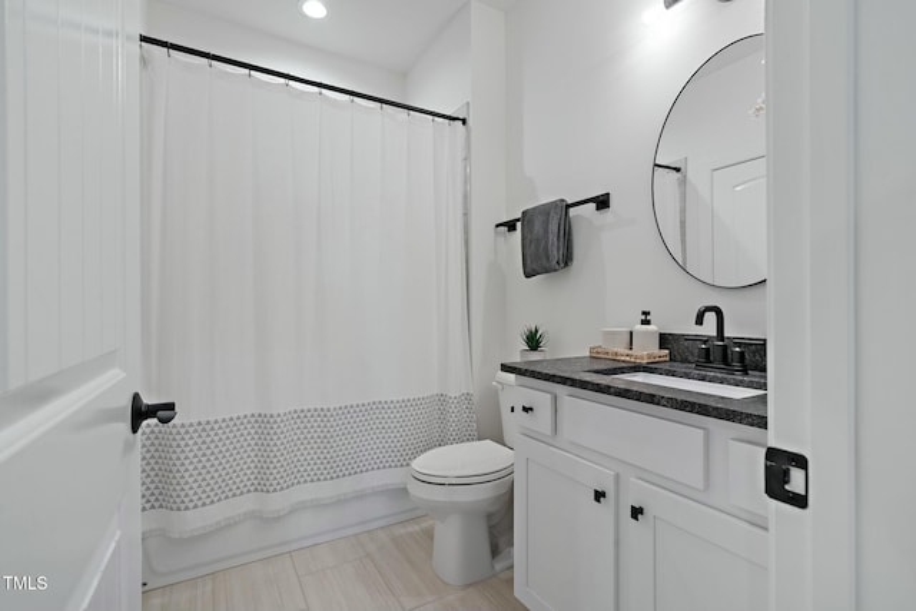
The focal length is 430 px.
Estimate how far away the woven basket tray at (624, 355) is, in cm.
156.1
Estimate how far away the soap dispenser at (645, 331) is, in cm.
158.1
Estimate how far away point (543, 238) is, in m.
1.99
